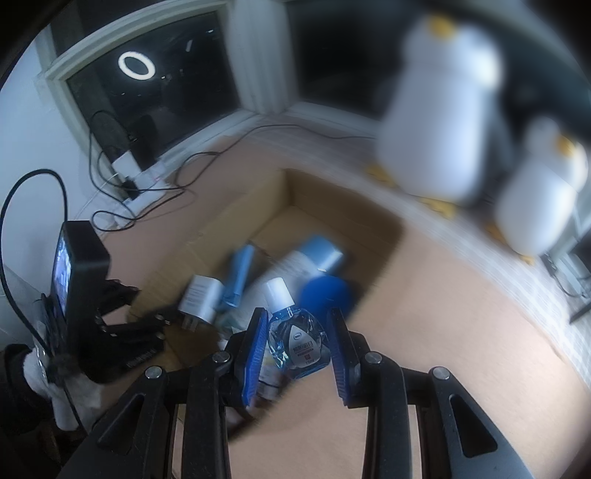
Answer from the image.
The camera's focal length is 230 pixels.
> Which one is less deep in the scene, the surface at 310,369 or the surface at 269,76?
surface at 310,369
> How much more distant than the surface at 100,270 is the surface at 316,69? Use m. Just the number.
0.288
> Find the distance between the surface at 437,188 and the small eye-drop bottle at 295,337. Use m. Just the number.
0.275
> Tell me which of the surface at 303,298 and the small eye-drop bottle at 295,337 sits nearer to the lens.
small eye-drop bottle at 295,337
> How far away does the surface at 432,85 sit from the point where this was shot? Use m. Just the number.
0.176
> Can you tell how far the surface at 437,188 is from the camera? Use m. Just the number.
0.258
